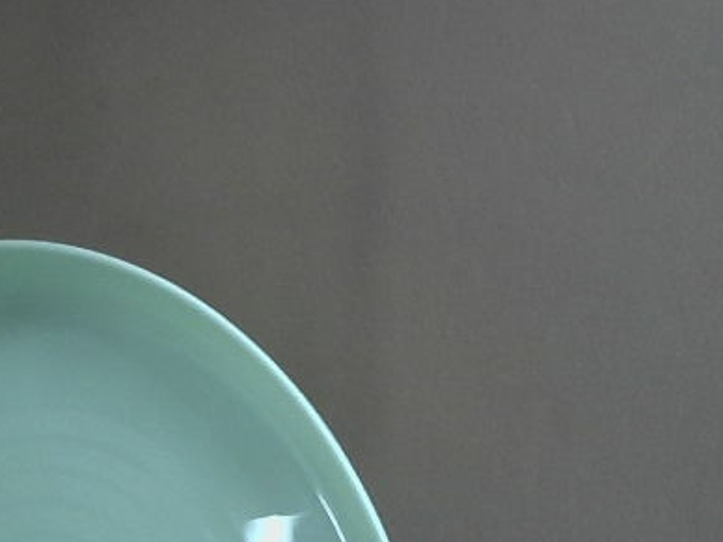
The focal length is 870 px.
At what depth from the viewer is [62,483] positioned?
0.200 meters

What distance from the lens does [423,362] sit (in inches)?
9.03

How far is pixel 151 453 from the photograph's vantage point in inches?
8.01

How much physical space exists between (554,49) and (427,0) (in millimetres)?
37

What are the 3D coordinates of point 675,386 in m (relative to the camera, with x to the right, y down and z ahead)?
(0.083, 0.031, 0.230)

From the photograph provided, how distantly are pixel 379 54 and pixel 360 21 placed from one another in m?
0.011

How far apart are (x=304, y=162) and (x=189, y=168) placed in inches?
1.22

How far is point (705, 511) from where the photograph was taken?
228mm

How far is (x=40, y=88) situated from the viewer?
23.4 centimetres

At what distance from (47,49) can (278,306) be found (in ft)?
0.308

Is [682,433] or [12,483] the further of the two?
[682,433]

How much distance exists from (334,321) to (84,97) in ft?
0.296

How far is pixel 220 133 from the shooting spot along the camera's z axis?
234mm

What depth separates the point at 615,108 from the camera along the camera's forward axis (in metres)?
0.236

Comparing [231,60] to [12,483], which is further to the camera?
[231,60]

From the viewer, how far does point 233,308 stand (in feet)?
0.751

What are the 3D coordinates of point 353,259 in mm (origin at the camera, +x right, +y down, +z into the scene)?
(-2, -3, 231)

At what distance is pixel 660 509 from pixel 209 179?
5.82 inches

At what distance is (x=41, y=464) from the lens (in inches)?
7.93

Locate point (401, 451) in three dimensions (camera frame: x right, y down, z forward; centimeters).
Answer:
(1.0, 4.7, 22.7)
